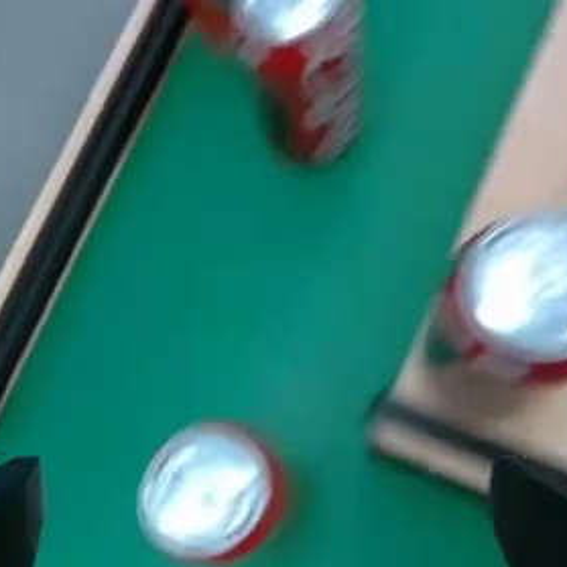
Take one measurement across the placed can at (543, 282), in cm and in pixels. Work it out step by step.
True span ≈ 6.0 cm
Edge pixels: (516, 383), (562, 215)
Span in the image = √((562 − 516)² + (383 − 215)²) = 174 px
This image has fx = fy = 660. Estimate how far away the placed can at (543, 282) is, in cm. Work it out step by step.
Depth = focal length × true span / span in the image = 660 × 6.0 / 174 = 22.8 cm
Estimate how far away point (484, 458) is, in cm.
32.7
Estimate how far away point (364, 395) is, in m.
0.39
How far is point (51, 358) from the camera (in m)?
0.44
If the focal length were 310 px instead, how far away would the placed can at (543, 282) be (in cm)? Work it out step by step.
Depth = focal length × true span / span in the image = 310 × 6.0 / 174 = 10.7 cm
